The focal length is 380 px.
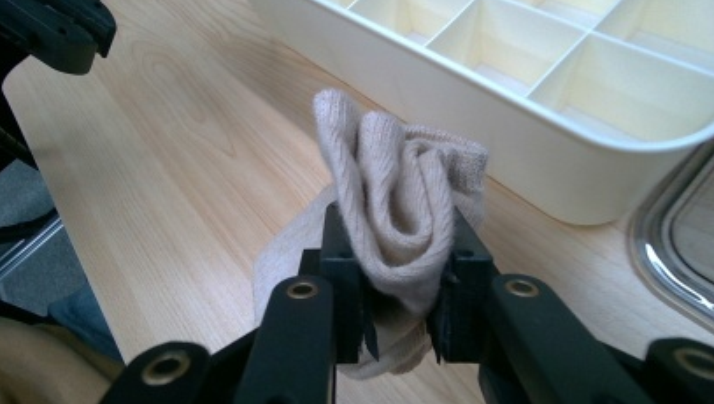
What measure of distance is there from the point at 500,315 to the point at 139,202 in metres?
0.27

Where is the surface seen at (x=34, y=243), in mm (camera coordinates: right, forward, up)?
(-1075, 1257, -137)

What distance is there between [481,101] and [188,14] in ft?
1.06

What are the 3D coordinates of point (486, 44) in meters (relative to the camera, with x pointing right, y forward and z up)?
(0.074, 0.217, 0.090)

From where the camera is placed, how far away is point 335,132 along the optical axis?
0.08 meters

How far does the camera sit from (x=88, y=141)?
311 mm

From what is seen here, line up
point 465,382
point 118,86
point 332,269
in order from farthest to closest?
point 118,86 → point 465,382 → point 332,269

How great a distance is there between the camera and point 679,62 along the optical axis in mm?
148

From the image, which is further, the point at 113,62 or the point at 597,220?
the point at 113,62

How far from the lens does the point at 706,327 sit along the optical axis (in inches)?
5.92

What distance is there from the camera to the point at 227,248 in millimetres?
228

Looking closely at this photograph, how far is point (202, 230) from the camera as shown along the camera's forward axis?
0.24 meters

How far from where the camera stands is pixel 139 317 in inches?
8.82

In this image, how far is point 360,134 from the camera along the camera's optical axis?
0.08 meters

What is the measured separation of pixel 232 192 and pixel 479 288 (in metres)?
0.20

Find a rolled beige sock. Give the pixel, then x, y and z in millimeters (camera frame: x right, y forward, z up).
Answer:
(397,192), at (9, 82, 2)

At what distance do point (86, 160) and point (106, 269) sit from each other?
4.21 inches

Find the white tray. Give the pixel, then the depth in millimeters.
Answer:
(476, 95), 141 millimeters

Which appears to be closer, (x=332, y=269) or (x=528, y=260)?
(x=332, y=269)
